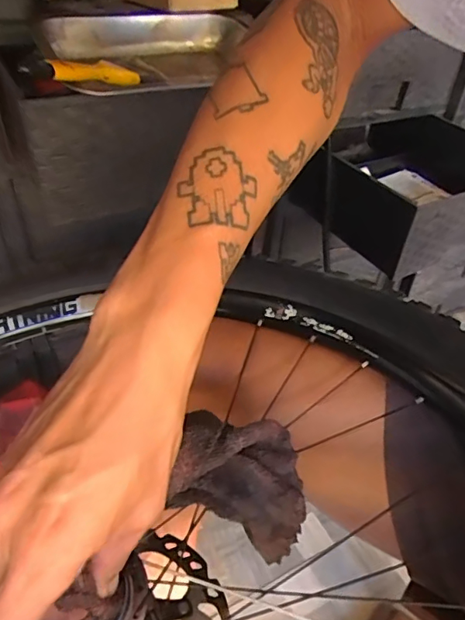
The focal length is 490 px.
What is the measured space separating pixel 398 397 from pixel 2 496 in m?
0.320

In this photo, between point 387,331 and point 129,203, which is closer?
point 387,331

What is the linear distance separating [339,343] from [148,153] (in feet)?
0.886

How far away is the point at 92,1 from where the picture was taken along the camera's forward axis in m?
0.652

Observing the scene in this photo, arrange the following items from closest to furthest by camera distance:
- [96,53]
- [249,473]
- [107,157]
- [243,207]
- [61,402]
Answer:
[61,402]
[243,207]
[249,473]
[107,157]
[96,53]

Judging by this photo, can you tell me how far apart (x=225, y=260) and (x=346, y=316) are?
22.1cm

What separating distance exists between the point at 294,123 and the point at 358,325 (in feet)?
0.692

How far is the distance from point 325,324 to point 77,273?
258mm

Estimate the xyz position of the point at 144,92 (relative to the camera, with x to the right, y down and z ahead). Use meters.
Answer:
(-0.081, -0.201, 0.458)

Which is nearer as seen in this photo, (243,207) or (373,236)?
(243,207)

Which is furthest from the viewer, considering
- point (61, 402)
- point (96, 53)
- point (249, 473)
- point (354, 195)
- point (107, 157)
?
point (354, 195)

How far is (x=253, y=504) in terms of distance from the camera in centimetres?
31.5

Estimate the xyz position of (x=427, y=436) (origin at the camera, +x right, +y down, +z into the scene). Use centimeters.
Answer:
(15.7, 10.2, 39.9)

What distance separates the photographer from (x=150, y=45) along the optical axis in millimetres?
594

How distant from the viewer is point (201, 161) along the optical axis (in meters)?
0.266

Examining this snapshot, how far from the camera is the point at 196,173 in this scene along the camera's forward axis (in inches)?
10.41

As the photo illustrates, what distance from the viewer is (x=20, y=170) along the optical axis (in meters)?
0.603

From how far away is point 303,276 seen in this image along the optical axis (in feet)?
1.575

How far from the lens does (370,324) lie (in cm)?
43.5

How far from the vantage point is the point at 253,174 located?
10.54 inches

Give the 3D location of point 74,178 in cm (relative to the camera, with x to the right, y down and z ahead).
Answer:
(-15.4, -12.8, 48.3)

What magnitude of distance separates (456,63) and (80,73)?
0.729 metres

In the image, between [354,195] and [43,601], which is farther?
[354,195]
